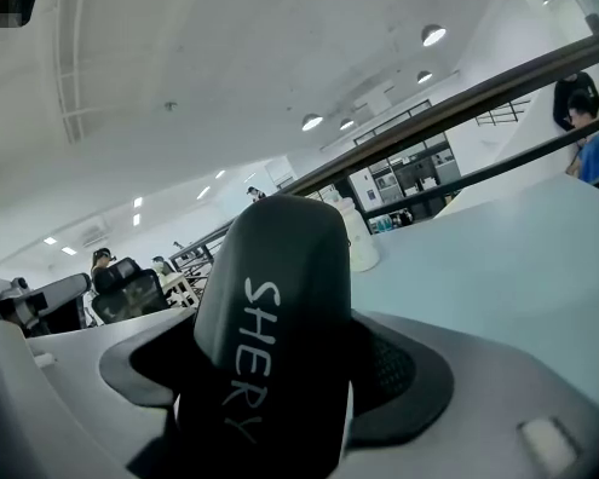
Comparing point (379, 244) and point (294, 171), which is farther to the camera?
point (294, 171)

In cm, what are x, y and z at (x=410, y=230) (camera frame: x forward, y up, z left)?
(47.5, 1.9, -30.2)

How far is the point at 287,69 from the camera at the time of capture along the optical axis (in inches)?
117.98

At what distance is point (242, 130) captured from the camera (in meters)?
3.895

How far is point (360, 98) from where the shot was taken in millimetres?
5097

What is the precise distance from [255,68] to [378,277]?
4.112 meters

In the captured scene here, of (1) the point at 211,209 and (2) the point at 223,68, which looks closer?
(2) the point at 223,68

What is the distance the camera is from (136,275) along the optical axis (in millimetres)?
1040

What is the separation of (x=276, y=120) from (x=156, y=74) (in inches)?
146.88

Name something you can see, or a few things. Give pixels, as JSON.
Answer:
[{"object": "black case", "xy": [274, 339]}]

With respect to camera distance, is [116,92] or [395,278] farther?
[116,92]

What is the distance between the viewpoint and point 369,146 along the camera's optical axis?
1.732 ft

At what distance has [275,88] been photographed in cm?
343.9

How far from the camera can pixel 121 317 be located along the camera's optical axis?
902 mm

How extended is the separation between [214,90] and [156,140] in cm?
149.6

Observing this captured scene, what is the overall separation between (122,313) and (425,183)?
9.016m

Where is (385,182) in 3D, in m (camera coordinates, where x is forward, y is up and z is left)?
(7.598, 2.409, -3.805)

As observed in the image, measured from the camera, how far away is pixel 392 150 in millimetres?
518
